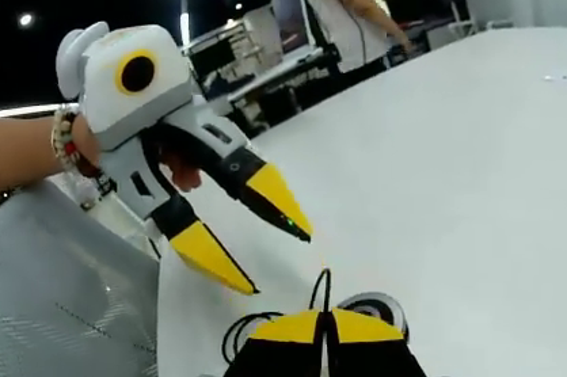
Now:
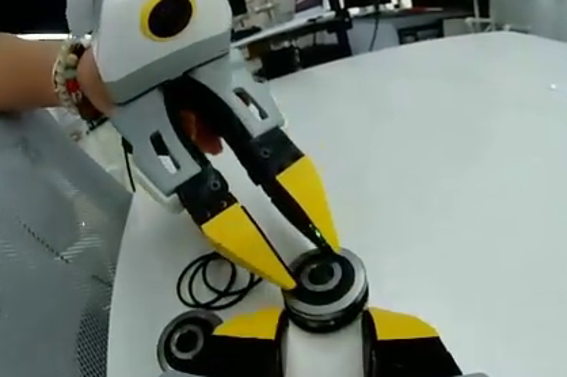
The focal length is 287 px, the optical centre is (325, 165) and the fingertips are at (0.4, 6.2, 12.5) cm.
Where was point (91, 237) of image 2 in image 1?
[121, 304]
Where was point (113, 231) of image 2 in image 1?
[146, 299]
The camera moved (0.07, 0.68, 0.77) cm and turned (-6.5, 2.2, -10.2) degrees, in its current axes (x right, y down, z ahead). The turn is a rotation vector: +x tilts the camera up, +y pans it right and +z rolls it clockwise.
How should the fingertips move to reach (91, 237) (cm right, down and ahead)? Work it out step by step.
In image 1: (121, 304)
Lens distortion: too large to triangulate
Depth by eye ≈ 20.8 cm
Right of the camera ≈ -23.2 cm
Down from the camera ≈ 7.2 cm
Offset = (right, down, depth) - fingertips = (-23.2, 7.2, 20.8) - (0.4, 6.2, 12.5) = (-23.6, 1.0, 8.3) cm
Is that point where the fingertips would close? no
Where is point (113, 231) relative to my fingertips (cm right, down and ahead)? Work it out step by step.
In image 1: (146, 299)
Lens distortion: too large to triangulate
Depth by eye ≈ 23.9 cm
Right of the camera ≈ -22.6 cm
Down from the camera ≈ 7.0 cm
Offset = (right, down, depth) - fingertips = (-22.6, 7.0, 23.9) - (0.4, 6.2, 12.5) = (-23.0, 0.8, 11.4) cm
Is that point where the fingertips would close? no
